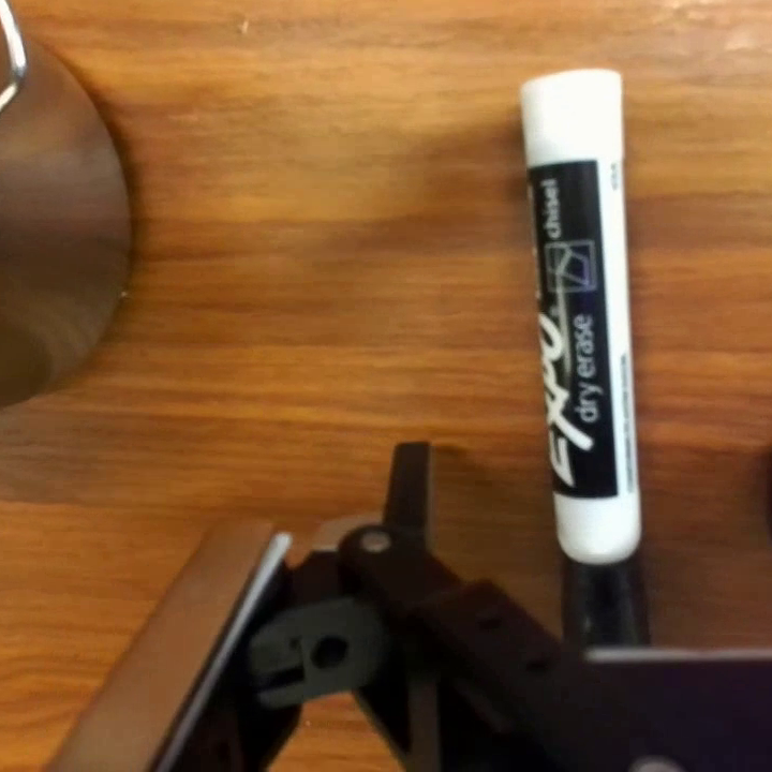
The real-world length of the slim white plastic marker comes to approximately 0.104 m.
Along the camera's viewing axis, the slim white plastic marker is 0.149 m out.
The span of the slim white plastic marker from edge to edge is 0.019 m.
